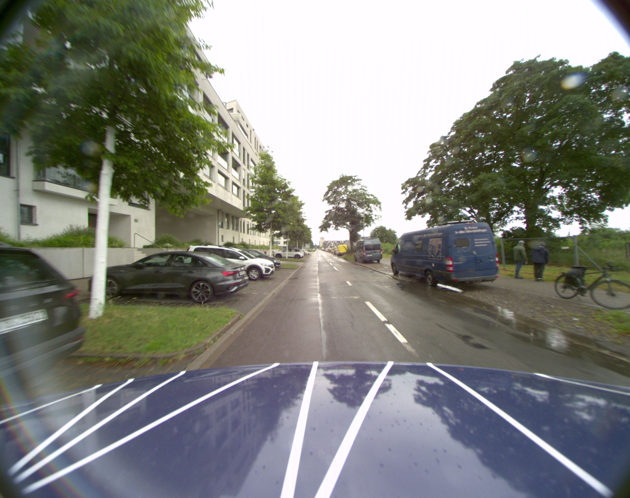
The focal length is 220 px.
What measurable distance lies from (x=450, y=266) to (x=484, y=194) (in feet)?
42.0

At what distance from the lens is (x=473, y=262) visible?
8121 mm

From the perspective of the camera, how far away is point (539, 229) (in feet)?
52.3

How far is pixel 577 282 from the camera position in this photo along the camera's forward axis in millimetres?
6211

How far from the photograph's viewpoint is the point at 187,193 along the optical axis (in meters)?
5.51

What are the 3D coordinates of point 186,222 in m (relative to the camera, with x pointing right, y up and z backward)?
(-16.76, 3.77, -28.54)

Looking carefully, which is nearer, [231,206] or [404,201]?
[404,201]

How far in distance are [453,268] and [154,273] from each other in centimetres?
974

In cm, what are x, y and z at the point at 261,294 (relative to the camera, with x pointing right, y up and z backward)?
(-210, -164, -848)

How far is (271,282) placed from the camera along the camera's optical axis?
11369 millimetres

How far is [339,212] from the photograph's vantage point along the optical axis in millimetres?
33656

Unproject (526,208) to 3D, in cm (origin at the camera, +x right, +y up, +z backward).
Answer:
(1552, 314, -1635)

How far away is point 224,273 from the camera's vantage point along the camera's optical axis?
625 cm

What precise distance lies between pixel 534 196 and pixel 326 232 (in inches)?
895

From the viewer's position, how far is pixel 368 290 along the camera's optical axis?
9162 millimetres

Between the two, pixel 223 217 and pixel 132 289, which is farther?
pixel 223 217

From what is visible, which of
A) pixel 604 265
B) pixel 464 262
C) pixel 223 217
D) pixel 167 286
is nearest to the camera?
pixel 167 286

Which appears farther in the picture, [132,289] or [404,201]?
[404,201]

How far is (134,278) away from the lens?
610cm

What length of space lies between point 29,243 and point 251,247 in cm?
2446

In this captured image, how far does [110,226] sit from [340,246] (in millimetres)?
39101

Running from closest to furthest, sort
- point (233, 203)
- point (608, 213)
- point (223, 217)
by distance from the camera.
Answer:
point (608, 213)
point (233, 203)
point (223, 217)

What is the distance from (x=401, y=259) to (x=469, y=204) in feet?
35.0
